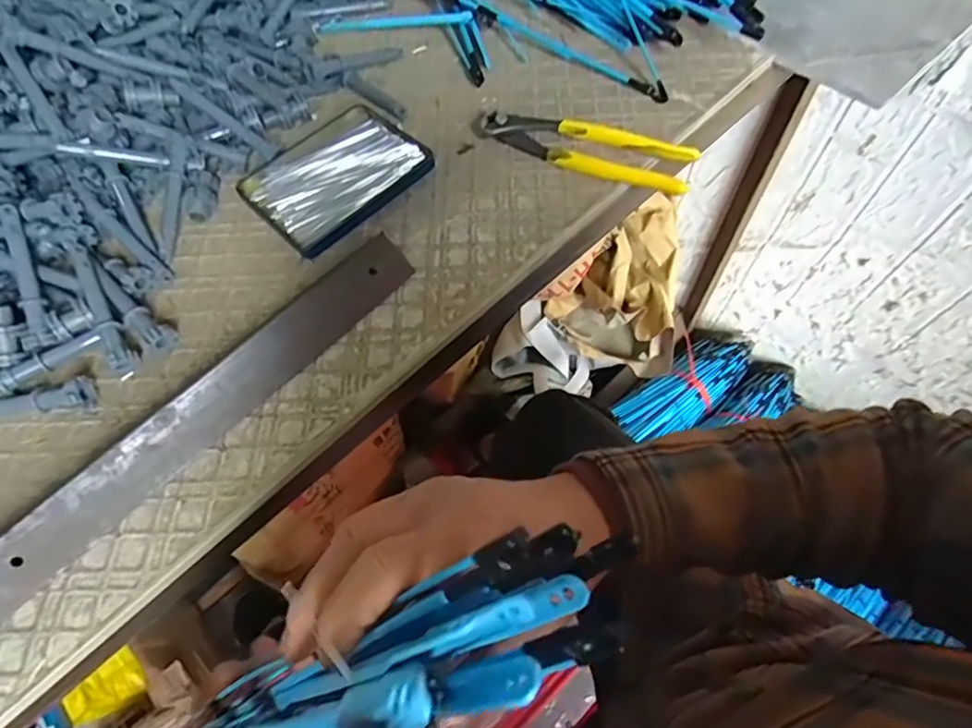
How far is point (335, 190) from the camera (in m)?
0.442
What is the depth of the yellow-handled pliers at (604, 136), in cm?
44.8
